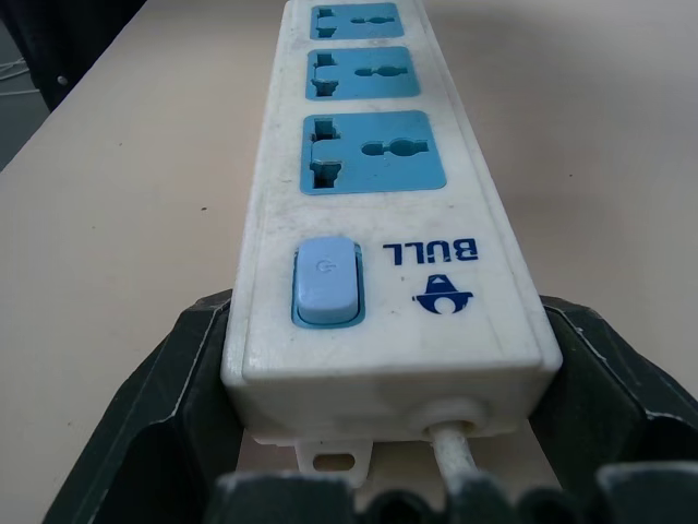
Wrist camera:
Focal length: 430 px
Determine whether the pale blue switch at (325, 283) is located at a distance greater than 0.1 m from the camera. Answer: No.
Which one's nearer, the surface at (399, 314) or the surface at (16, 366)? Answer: The surface at (399, 314).
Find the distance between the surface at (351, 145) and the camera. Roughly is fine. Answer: 0.10 m.
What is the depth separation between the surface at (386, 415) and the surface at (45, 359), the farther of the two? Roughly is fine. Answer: 0.03 m.
